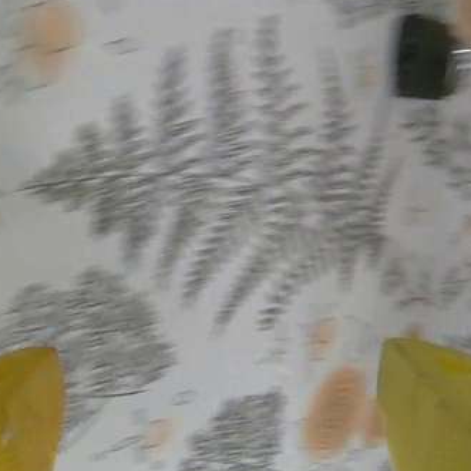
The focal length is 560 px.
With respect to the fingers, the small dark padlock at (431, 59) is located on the right.
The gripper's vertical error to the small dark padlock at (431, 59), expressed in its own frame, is 1.7 centimetres up.
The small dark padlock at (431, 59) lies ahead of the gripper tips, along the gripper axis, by 13.9 centimetres.
